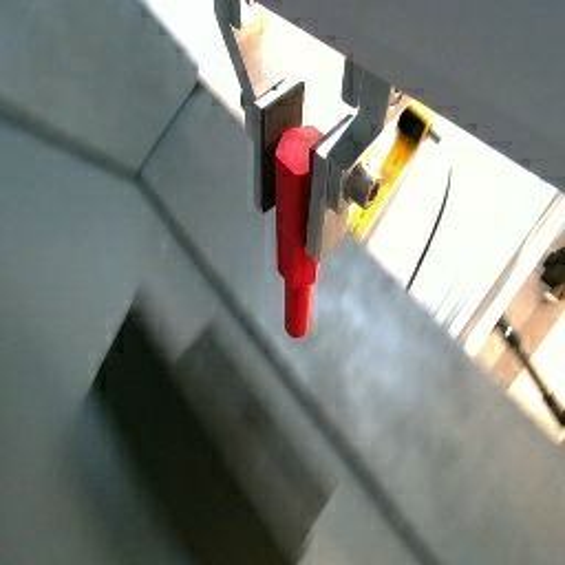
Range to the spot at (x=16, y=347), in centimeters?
Somewhere near 16.9 centimeters.

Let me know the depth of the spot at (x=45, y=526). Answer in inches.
Depth: 5.0 inches.

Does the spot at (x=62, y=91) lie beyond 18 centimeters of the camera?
yes

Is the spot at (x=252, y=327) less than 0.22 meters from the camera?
no

